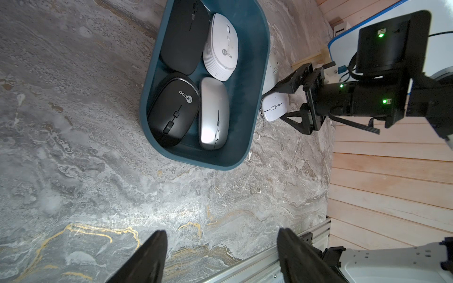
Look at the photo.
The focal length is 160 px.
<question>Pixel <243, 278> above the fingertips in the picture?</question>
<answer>No.</answer>
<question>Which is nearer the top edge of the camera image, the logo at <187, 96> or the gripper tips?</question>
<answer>The logo at <187, 96> is nearer the top of the camera image than the gripper tips.</answer>
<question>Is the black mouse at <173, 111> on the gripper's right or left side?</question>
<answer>Relative to my fingers, the black mouse at <173, 111> is on my left.</answer>
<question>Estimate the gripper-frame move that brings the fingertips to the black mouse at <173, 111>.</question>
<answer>In the end effector's own frame, reaching the black mouse at <173, 111> takes a move of 6 centimeters left, 3 centimeters up and 14 centimeters forward.</answer>
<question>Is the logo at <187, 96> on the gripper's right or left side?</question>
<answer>Relative to my fingers, the logo at <187, 96> is on my left.</answer>
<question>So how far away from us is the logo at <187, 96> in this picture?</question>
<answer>From the viewpoint of this photo, the logo at <187, 96> is 21 centimeters away.</answer>
